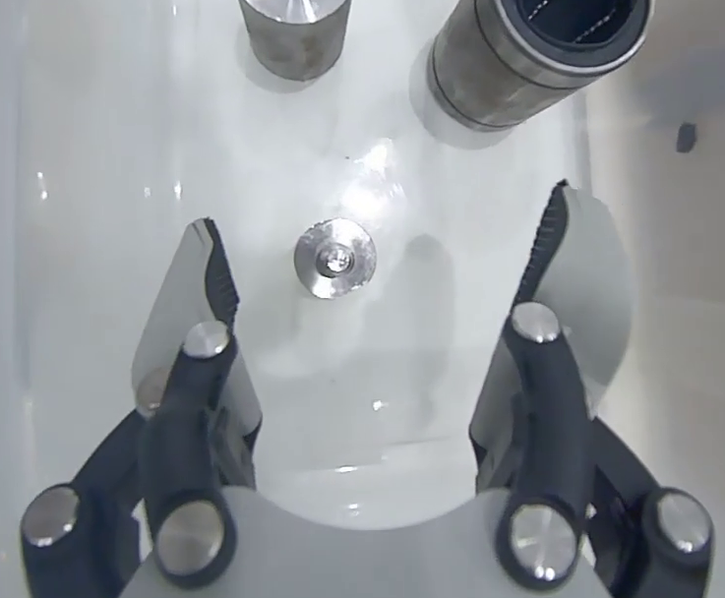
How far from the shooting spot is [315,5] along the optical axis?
0.419 ft

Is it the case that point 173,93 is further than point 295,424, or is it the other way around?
point 295,424

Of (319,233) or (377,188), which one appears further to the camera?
(377,188)

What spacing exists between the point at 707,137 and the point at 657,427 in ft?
0.363

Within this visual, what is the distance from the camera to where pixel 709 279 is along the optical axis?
14.3cm

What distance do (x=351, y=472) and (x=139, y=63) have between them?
0.180 metres

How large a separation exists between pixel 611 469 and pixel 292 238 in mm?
139

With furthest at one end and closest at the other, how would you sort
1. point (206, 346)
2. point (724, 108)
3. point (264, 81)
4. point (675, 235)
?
point (264, 81), point (675, 235), point (724, 108), point (206, 346)

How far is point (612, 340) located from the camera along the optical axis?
8.8 centimetres

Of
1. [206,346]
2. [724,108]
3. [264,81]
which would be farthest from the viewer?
[264,81]

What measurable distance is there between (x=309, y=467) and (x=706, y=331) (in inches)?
6.02

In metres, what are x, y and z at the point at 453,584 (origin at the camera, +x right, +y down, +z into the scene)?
(0.010, 0.033, 0.059)

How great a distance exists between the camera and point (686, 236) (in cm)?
15.0

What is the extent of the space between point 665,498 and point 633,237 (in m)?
0.135

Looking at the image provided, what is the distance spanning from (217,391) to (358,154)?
12.6 centimetres

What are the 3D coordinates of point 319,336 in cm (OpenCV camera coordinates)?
(-1.9, 1.5, 19.3)

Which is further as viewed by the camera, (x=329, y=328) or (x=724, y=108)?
(x=329, y=328)

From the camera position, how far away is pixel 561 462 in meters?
0.070

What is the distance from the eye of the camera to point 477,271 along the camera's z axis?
0.196 meters

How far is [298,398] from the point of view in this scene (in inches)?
7.71

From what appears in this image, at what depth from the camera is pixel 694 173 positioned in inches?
5.56

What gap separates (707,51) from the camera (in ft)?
0.414

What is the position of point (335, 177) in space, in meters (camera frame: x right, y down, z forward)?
(-0.012, -0.048, 0.185)
